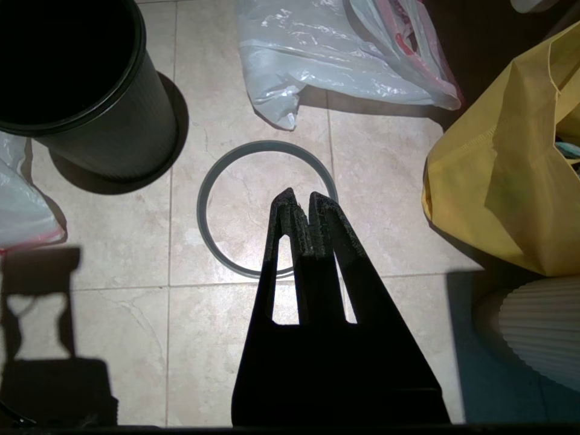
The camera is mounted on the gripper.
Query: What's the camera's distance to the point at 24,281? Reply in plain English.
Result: About 0.682 m from the camera.
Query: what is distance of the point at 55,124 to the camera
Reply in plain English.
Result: Maybe 0.458 m.
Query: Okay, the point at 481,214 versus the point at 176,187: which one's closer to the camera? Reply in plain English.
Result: The point at 481,214 is nearer the lens.
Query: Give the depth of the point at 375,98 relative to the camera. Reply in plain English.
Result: Somewhere near 0.706 m.
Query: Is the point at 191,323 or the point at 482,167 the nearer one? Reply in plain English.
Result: The point at 482,167 is the nearer one.
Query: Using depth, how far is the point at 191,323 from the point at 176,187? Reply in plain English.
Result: About 0.250 m, straight-line.
